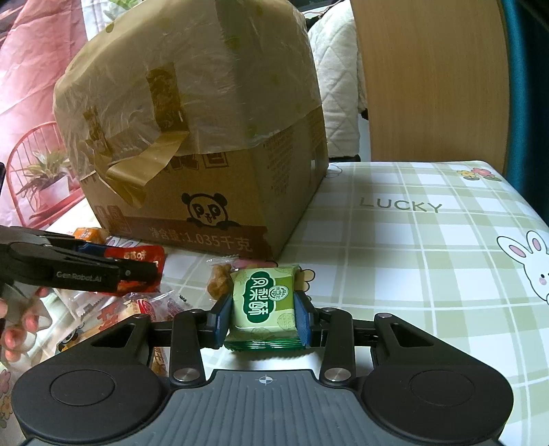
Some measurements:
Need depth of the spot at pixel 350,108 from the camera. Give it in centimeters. 61.5 cm
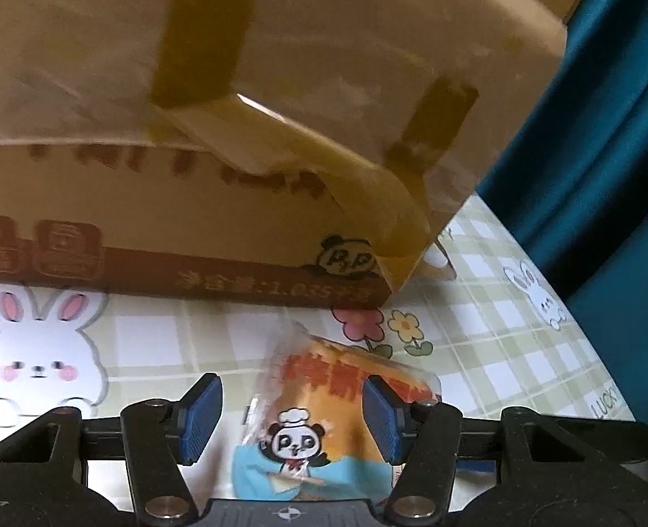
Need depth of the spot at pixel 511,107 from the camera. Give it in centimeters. 15.1 cm
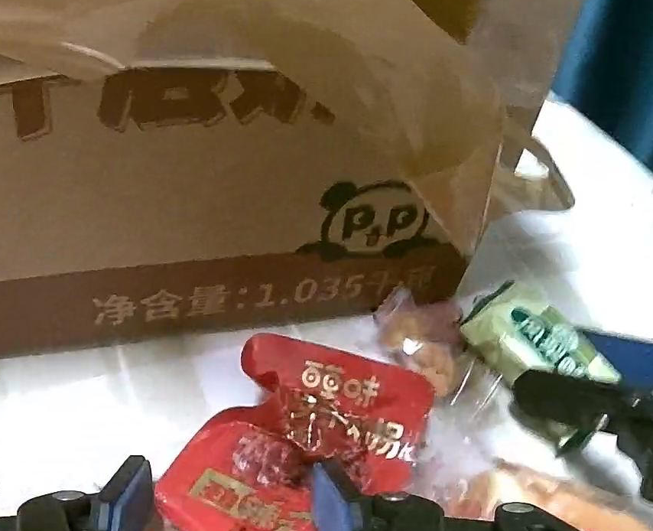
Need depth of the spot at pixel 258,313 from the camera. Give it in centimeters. 22.3 cm
